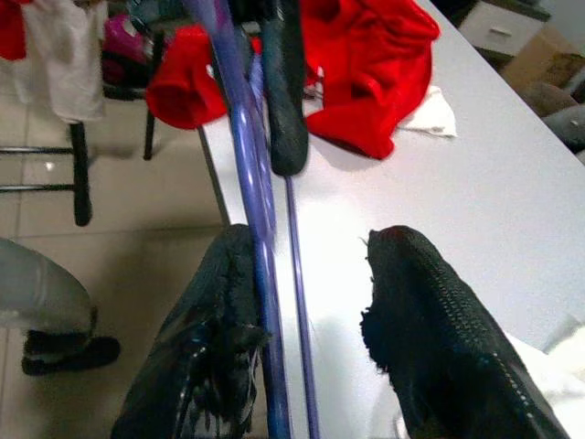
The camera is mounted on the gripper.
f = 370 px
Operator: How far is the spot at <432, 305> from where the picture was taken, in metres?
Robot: 0.067 m.
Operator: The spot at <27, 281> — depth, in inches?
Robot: 16.4 in.
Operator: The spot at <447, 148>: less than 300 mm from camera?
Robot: No.
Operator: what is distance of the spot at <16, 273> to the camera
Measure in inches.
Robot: 15.8 in.
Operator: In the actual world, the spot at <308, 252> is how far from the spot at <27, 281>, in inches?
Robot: 12.8 in.
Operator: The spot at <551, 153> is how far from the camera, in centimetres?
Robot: 63.8 cm.
